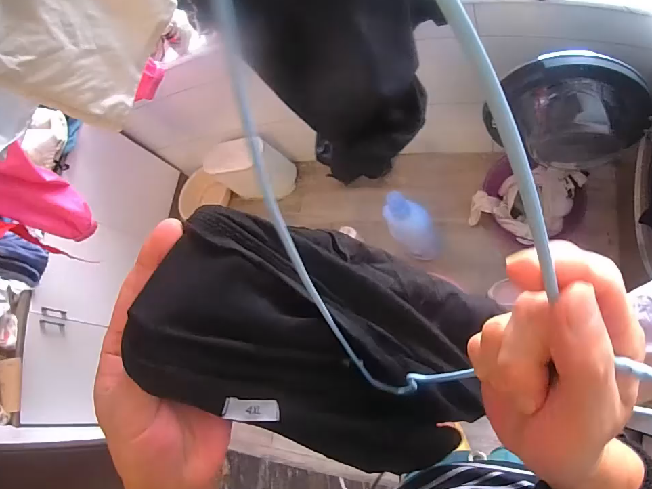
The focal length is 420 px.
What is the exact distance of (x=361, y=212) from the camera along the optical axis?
157.2 cm

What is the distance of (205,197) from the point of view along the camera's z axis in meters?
1.820

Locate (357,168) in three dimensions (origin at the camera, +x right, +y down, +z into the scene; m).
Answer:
(0.039, -0.101, 0.546)

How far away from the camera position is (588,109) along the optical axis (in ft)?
2.555

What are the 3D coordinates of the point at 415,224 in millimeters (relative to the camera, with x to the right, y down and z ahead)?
(240, -56, 1115)

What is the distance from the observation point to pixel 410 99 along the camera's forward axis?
0.526 m

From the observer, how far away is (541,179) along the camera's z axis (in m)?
1.160

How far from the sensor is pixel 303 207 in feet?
5.275

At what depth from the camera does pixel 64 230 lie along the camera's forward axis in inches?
35.46

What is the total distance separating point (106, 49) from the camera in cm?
48.3

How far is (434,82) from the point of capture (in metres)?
1.327
